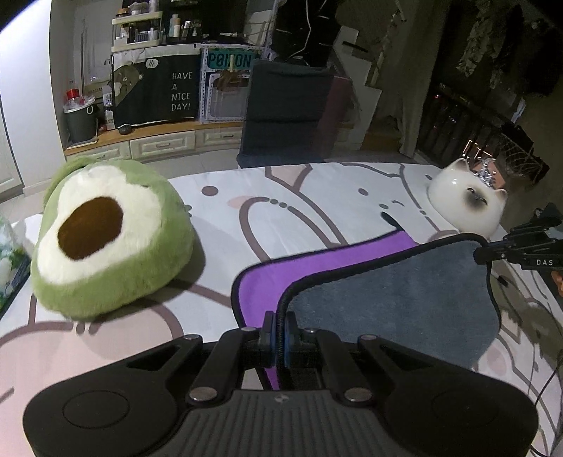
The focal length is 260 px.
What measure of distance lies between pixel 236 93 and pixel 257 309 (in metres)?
1.826

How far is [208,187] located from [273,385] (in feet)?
0.949

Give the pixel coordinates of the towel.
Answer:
[394, 299]

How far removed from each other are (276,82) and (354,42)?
52.62 inches

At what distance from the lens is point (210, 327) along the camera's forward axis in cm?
23.8

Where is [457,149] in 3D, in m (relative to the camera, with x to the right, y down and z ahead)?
(1.967, -1.198, 2.260)

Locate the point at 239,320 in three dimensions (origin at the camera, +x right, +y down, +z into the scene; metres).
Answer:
(-0.039, 0.061, 0.243)

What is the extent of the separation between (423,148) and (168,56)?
110.70 inches

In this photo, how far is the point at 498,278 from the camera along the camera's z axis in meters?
0.374

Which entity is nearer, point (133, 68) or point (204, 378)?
point (204, 378)

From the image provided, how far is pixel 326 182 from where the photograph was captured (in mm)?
444

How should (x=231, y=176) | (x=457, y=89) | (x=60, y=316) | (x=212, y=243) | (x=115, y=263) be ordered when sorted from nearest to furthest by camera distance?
(x=115, y=263), (x=60, y=316), (x=212, y=243), (x=231, y=176), (x=457, y=89)

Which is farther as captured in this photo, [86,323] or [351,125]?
[351,125]

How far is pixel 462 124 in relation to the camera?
2.093m

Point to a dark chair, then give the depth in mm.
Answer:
(285, 109), 979 mm

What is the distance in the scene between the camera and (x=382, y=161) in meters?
2.429

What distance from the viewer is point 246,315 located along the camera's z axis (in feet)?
0.817

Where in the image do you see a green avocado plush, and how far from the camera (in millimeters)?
[109,239], 181 millimeters

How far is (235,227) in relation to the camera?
1.082 ft

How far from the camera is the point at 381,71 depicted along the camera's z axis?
1859mm
